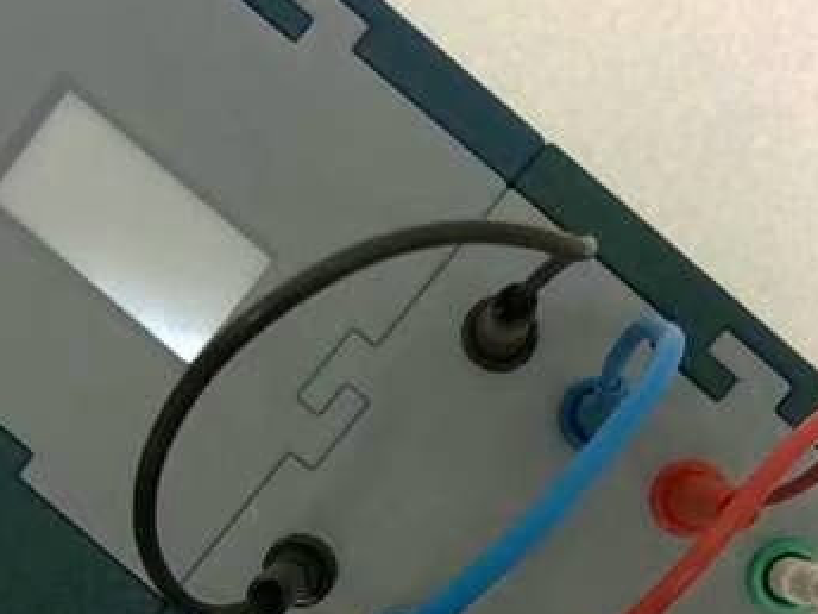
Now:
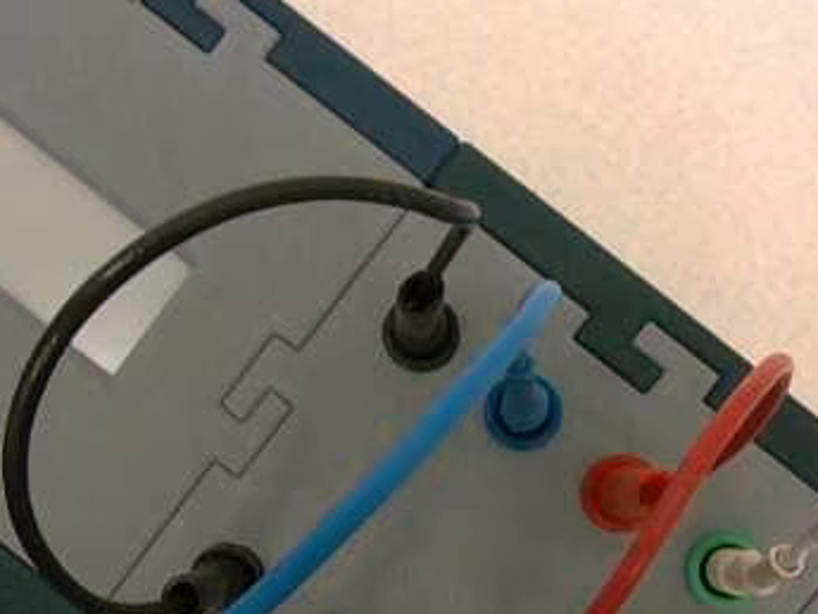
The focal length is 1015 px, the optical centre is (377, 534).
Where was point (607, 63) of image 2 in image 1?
[676, 45]
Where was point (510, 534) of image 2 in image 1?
[578, 534]
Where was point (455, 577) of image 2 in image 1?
[522, 574]
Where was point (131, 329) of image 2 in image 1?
[209, 315]
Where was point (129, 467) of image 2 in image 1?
[205, 456]
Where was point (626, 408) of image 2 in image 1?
[698, 414]
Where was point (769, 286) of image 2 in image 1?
out of view
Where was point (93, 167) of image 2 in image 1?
[176, 154]
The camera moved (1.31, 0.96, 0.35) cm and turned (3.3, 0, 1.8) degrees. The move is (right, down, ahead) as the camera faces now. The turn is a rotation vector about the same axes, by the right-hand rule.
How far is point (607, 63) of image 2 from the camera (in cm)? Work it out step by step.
Same point in image 1: (676, 45)
Lens distortion: small
With the camera's turn undone = (676, 45) rotated by (-3.3, 0, -1.8) degrees = (654, 106)
Disparity in x = 654 − 607 = 47 px
Pixels from centre = 654 − 377 = 277 px
Depth = (focal length × move right − pixels from centre × move ahead) ÷ disparity = (1015 × 1.31 − 277 × 0.35) ÷ 47 = (1329.65 − 96.95) ÷ 47 = 1232.7 ÷ 47 = 26.2 cm
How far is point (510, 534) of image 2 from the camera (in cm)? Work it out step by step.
Same point in image 1: (578, 534)
Lens distortion: small
With the camera's turn undone = (578, 534) rotated by (-3.3, 0, -1.8) degrees = (579, 586)
Disparity in x = 579 − 510 = 69 px
Pixels from centre = 579 − 377 = 202 px
Depth = (focal length × move right − pixels from centre × move ahead) ÷ disparity = (1015 × 1.31 − 202 × 0.35) ÷ 69 = (1329.65 − 70.7) ÷ 69 = 1258.95 ÷ 69 = 18.2 cm
